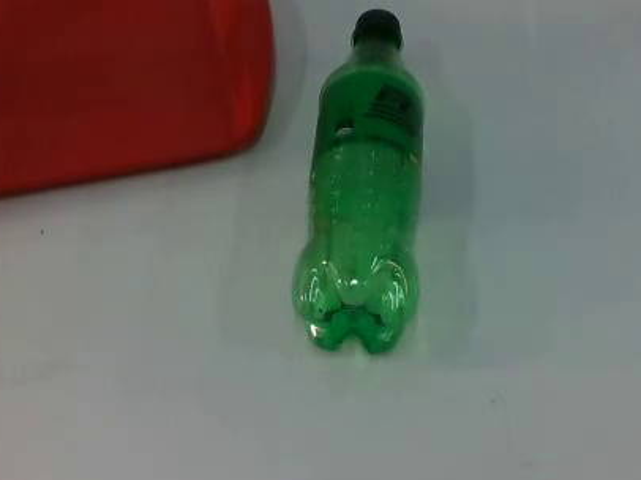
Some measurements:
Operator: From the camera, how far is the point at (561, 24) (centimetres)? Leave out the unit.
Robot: 66.0
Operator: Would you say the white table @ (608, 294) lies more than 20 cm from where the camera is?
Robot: yes
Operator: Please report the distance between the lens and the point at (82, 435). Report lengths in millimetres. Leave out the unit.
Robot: 462
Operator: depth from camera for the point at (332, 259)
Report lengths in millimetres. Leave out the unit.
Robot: 459
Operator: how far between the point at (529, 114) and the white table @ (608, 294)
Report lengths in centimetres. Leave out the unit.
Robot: 14.9
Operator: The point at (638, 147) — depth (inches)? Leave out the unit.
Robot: 22.5
